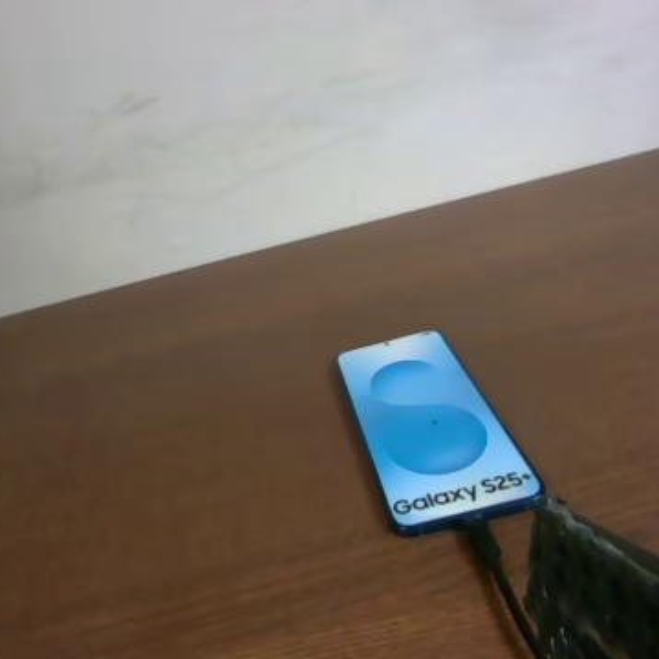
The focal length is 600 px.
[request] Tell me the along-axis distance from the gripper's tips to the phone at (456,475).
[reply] Roughly 6.7 inches.
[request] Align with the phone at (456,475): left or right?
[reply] Right.
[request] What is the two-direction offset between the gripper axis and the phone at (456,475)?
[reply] 4.1 inches to the right, 5.0 inches down.
